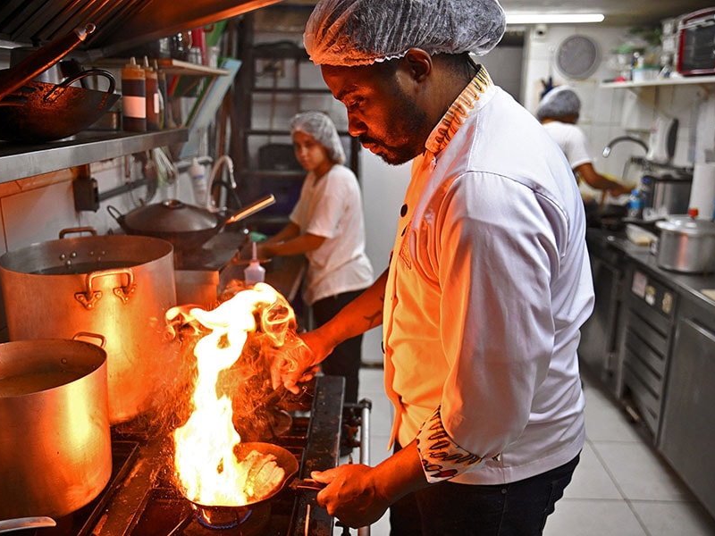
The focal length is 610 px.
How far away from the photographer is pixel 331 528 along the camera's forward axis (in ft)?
3.57

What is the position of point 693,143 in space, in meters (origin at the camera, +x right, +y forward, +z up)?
(2.24, 4.11, 0.83)

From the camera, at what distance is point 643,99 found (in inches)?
186

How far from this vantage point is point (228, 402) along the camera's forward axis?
1.27 metres

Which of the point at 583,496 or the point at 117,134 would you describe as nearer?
the point at 117,134

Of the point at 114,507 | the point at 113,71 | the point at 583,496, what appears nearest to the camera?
the point at 114,507

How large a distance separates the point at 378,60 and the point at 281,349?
75 cm

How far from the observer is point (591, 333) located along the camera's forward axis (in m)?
3.96

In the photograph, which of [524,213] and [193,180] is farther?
[193,180]

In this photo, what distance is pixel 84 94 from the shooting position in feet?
3.63

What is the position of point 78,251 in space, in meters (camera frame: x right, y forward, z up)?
(-0.72, 1.56, 0.04)

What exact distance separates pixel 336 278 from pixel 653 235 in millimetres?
1993

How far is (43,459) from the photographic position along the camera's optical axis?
3.15 feet

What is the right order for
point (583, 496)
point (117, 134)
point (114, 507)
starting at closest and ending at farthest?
1. point (114, 507)
2. point (117, 134)
3. point (583, 496)

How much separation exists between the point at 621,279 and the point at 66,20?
314cm

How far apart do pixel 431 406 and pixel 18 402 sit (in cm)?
73

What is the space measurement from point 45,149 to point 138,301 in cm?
38

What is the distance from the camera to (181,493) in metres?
1.10

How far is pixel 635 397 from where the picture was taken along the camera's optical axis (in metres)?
3.40

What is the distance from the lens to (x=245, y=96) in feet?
14.4

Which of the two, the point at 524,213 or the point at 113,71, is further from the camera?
the point at 113,71

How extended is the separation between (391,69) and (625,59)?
4.15 meters

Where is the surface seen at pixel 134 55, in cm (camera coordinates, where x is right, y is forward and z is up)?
(-71, 193, 67)
